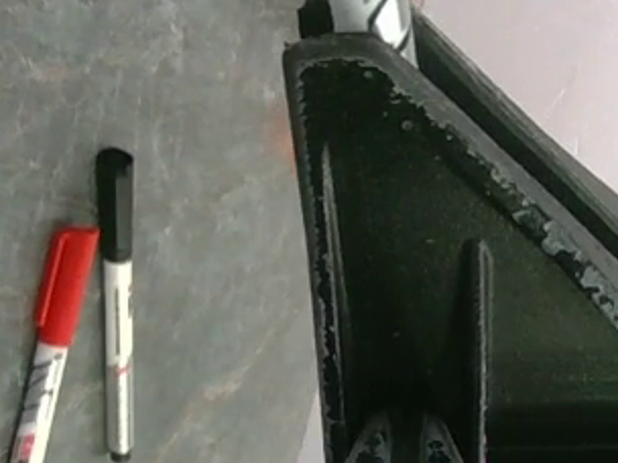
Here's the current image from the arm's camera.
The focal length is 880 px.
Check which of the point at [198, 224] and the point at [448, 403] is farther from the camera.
the point at [198, 224]
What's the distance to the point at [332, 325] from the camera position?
approx. 13.3cm
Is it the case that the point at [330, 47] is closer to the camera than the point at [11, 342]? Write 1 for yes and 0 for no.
1
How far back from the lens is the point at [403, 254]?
approx. 12.9cm
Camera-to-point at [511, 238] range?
approx. 12.6cm
